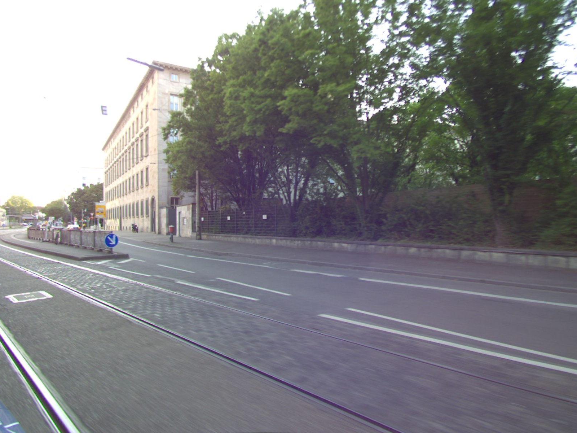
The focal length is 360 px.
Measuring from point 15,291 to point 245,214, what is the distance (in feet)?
59.3

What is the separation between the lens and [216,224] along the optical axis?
94.7 feet

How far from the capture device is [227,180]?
25060mm

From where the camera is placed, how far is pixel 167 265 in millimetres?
13636

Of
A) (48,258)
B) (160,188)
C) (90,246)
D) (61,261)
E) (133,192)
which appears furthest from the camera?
(133,192)

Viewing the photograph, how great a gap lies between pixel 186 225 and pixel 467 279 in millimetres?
28221

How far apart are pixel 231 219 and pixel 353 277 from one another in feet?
58.1

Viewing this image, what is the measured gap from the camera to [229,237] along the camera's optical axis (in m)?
27.2

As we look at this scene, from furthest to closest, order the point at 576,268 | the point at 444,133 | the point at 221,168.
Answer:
the point at 444,133, the point at 221,168, the point at 576,268

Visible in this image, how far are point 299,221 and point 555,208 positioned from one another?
461 inches

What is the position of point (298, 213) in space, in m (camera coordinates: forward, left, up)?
(22.65, -0.61, 0.19)

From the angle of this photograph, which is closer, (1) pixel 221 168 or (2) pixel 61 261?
(2) pixel 61 261

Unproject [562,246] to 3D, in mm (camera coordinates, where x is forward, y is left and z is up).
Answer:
(11756, -8501, -922)

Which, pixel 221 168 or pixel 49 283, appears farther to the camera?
pixel 221 168

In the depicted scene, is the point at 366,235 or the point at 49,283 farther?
the point at 366,235

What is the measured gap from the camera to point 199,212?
2884 centimetres

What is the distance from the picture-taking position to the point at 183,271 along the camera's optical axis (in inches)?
454

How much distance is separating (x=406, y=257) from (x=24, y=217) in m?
60.7

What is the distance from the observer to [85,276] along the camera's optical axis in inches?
384

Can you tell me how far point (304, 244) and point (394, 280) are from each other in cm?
914

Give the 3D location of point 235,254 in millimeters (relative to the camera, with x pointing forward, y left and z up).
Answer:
(19087, 2845, -1950)

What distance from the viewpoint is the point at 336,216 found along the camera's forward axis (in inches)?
893

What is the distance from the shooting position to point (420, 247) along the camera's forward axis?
1435cm
